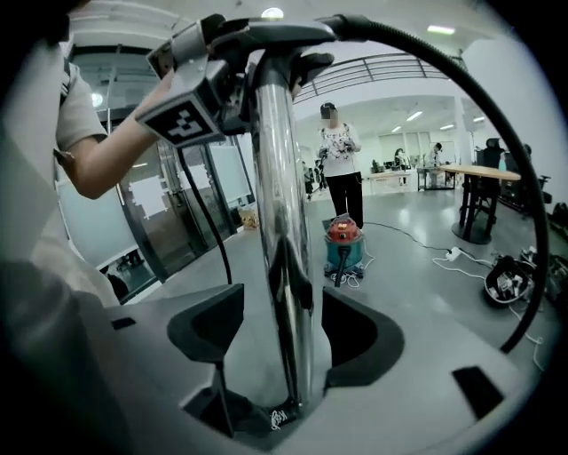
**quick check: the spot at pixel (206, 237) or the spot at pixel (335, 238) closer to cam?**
the spot at pixel (335, 238)

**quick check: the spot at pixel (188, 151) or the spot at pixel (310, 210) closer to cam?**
the spot at pixel (188, 151)

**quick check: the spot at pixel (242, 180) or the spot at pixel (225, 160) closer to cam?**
the spot at pixel (225, 160)

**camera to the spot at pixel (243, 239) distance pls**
2.50 m

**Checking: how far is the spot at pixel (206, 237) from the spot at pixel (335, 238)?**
2.25 m

